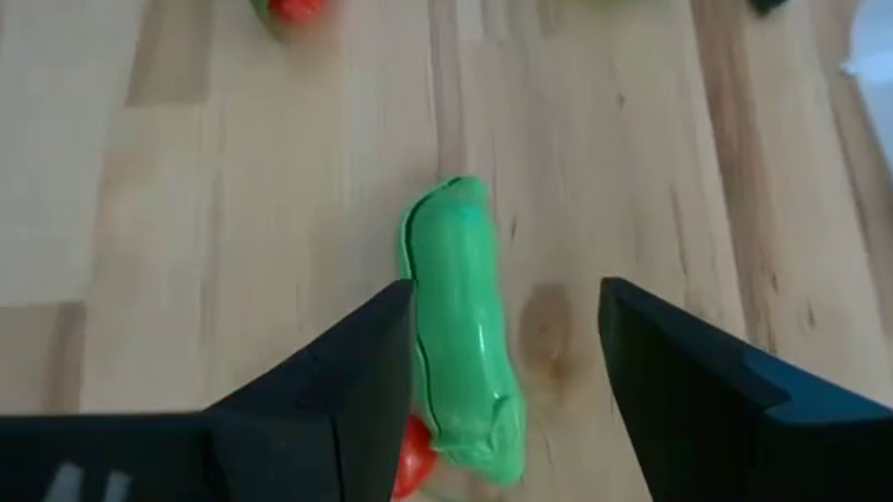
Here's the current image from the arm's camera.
Prompt: How much left-right adjustment before the fingers are lined up with the green pod at pixel column 462, row 322?
Response: Left: 1.1cm.

Prompt: If the gripper moves 7cm in the direction it points, is it still short of the green pod at pixel column 462, row 322, or not?
a: No b: Yes
Response: a

